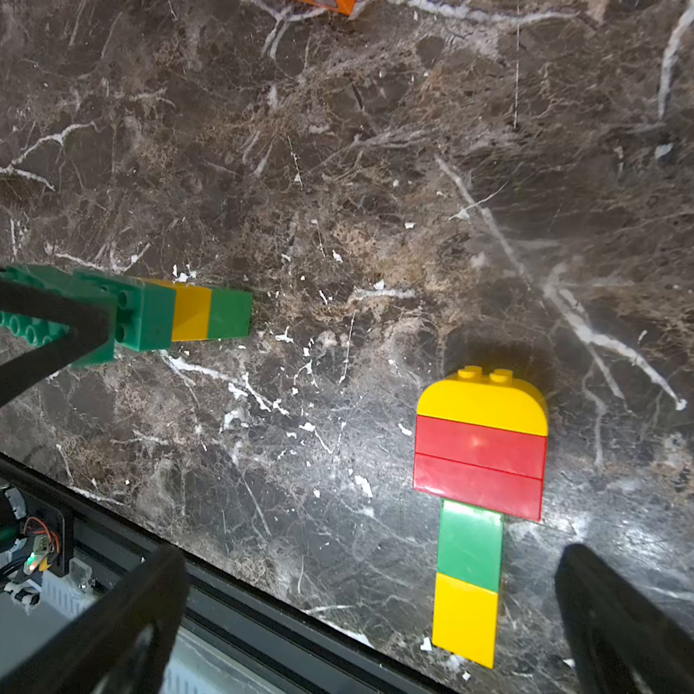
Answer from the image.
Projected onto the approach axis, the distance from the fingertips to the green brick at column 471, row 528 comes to 7.5 cm.
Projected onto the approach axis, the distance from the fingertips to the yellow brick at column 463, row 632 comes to 5.6 cm.
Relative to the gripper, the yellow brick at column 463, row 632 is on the right.
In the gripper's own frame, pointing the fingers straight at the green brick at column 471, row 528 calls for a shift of 4.9 cm right and 7.7 cm down.
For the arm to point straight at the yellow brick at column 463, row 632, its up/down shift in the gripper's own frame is 12.6 cm down.
